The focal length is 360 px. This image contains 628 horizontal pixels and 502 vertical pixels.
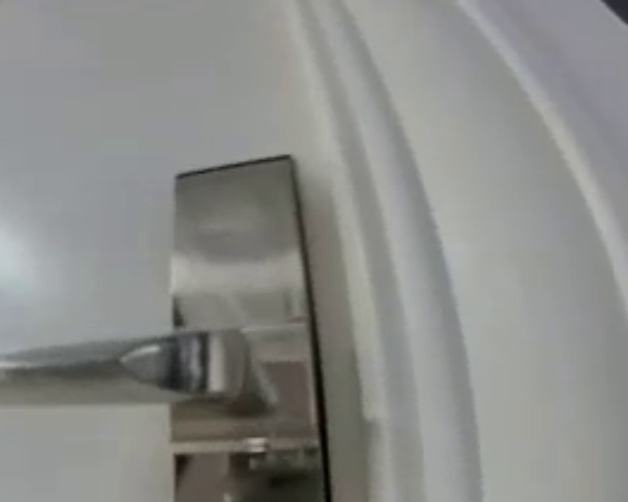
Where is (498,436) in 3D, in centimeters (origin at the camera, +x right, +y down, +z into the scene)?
(6.3, 5.7, 10.3)

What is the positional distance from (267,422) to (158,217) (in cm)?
12.9

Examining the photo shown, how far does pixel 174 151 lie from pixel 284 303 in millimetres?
128

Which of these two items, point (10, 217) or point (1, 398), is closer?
point (1, 398)

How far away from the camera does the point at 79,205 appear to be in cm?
20.2

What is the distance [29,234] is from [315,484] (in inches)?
8.99

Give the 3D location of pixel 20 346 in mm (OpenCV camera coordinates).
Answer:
(-166, 45, 156)

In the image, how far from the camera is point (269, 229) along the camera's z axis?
0.180 m

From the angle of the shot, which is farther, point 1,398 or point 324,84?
point 324,84

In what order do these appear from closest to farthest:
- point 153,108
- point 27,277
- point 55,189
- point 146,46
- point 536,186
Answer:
1. point 536,186
2. point 27,277
3. point 55,189
4. point 153,108
5. point 146,46

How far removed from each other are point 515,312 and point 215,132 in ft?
0.627

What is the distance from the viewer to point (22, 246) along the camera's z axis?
190 mm

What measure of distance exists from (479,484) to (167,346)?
109mm

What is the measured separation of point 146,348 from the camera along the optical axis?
0.090 meters

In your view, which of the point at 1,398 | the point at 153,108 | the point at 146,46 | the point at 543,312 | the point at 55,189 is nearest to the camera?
the point at 1,398

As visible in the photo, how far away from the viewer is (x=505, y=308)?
123 mm

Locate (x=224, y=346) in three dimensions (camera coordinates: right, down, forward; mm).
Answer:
(-25, 27, 97)

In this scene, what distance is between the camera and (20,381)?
83 millimetres

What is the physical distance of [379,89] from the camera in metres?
0.185

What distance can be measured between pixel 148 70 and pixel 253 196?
6.74 inches

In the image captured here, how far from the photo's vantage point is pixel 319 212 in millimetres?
189

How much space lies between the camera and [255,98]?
23.7 centimetres

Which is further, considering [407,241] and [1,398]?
[407,241]
